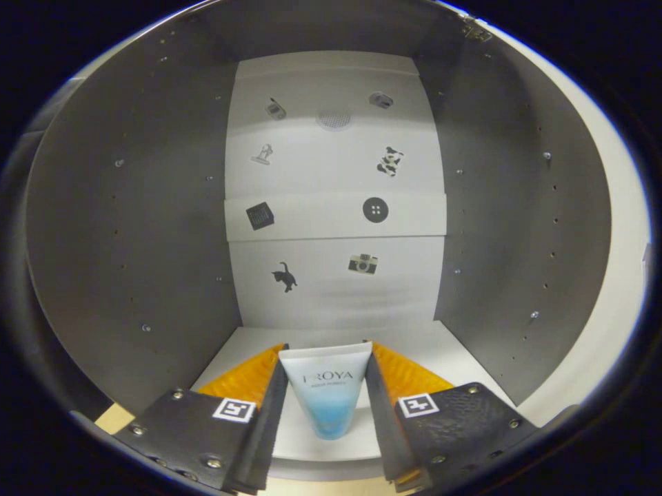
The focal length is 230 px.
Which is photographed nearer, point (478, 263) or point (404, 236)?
point (478, 263)

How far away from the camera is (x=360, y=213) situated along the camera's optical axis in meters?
0.34

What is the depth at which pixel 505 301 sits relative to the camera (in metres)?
0.19

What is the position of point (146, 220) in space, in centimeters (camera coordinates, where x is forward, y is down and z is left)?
(15.6, -3.1, 16.9)

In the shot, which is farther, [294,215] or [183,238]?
[294,215]

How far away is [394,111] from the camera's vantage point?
1.020ft

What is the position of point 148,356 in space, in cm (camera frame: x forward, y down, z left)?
(12.7, 10.9, 16.3)

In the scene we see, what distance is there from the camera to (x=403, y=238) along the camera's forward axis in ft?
1.13

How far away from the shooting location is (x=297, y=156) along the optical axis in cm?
32.3

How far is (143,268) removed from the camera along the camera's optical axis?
149 mm

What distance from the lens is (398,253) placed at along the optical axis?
1.140ft

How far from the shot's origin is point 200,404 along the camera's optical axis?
0.181 ft

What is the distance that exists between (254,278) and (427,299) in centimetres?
29.9

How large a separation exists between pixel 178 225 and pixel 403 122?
0.38 meters

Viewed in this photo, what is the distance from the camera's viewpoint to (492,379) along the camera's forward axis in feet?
0.56

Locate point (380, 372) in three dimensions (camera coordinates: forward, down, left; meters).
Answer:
(0.099, 0.074, -0.026)

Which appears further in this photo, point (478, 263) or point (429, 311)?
point (429, 311)

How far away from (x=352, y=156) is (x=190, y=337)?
1.194 feet

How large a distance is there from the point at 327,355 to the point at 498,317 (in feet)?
0.70

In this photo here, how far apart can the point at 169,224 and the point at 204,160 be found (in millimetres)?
126

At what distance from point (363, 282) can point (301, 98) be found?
376 millimetres
